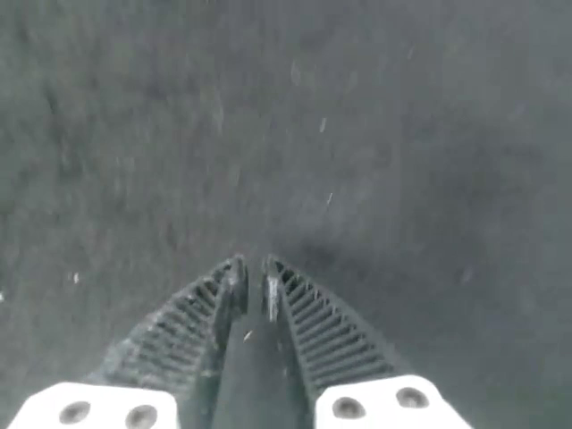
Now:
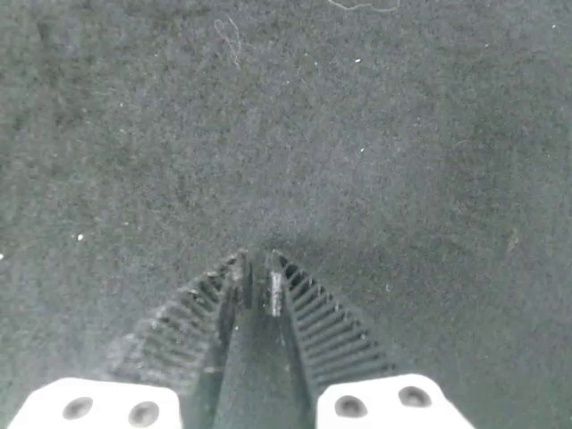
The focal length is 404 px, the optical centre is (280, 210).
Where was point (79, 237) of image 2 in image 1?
[75, 278]
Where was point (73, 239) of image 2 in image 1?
[69, 280]
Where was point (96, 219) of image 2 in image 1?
[91, 261]
